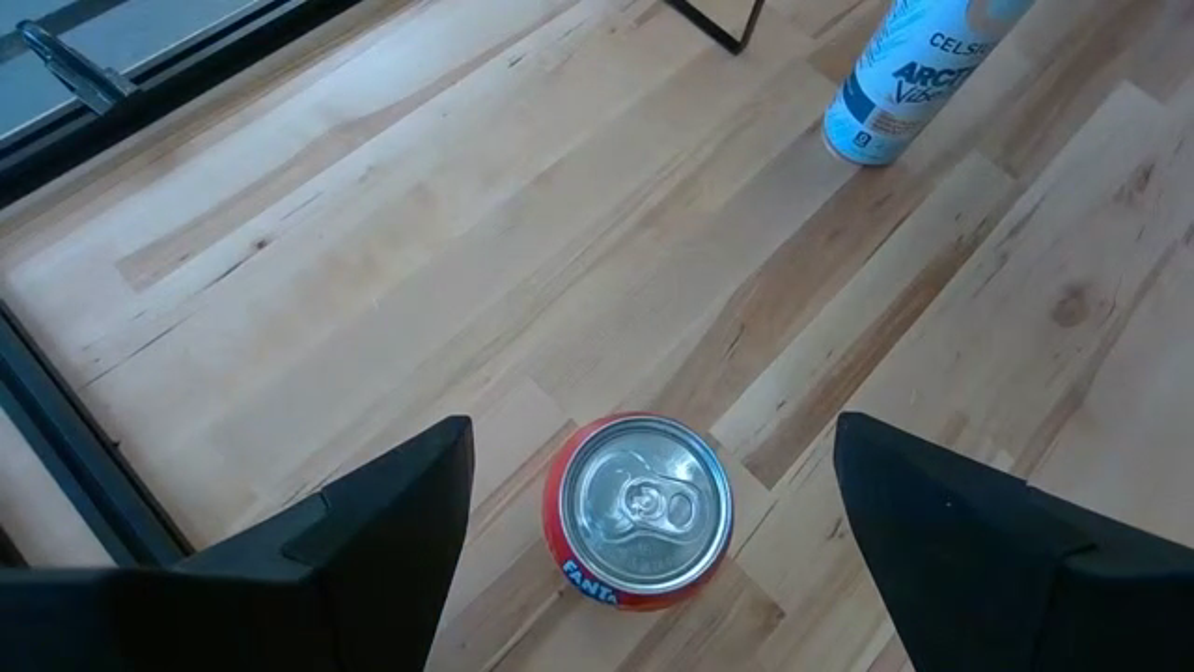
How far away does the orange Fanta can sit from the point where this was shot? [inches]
About 7 in
